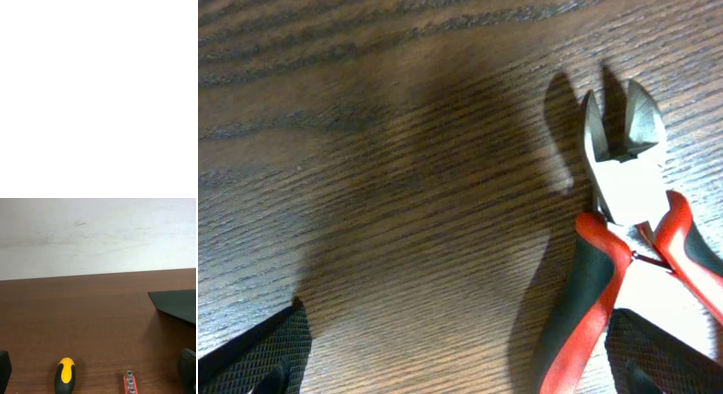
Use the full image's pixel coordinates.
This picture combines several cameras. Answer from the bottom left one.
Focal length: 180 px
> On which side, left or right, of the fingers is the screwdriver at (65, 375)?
left
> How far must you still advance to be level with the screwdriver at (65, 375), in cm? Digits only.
10.2
